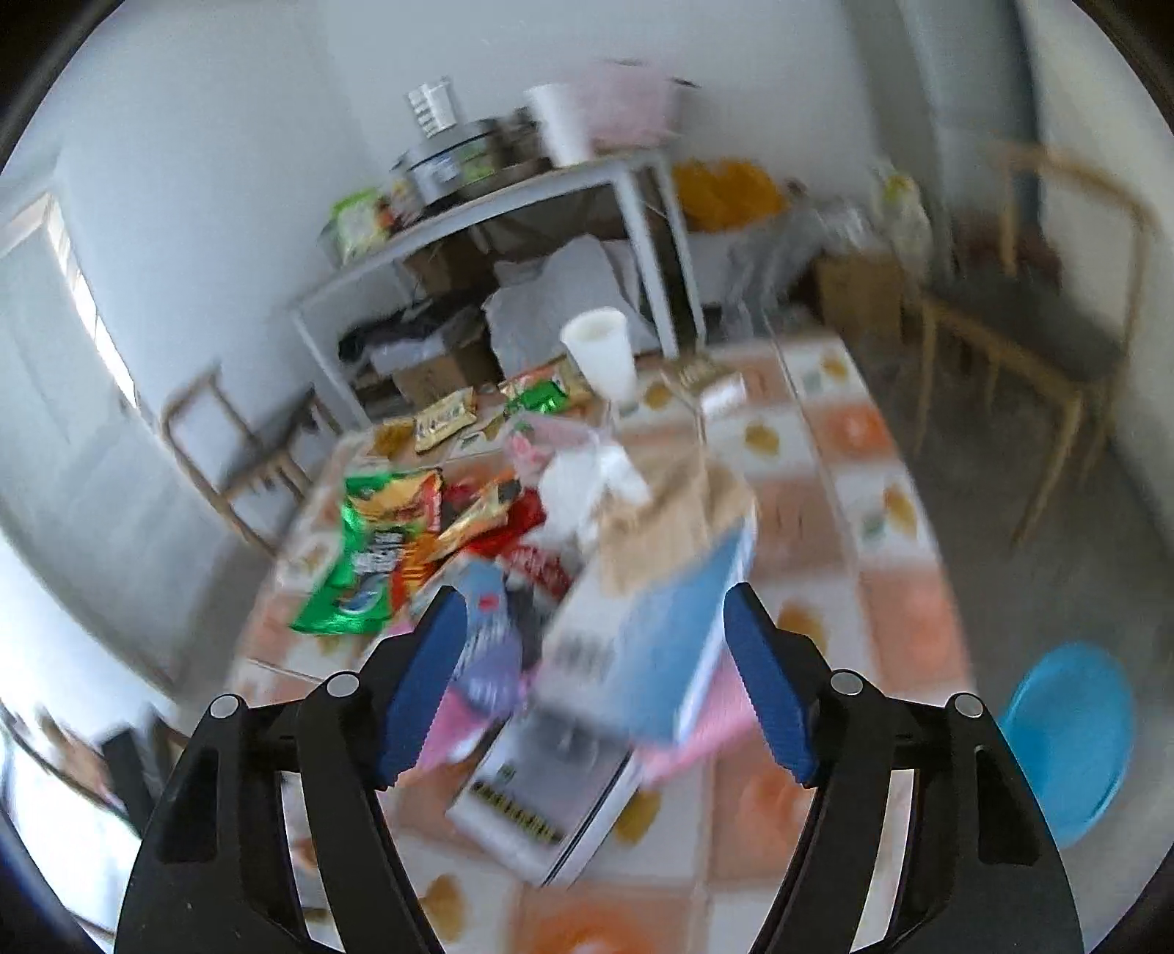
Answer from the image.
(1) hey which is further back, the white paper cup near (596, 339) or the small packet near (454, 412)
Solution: The small packet
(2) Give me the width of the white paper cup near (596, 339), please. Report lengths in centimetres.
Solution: 6.1 cm
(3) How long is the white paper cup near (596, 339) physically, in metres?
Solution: 0.105 m
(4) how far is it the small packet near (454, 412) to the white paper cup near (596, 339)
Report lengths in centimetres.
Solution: 21.9 cm
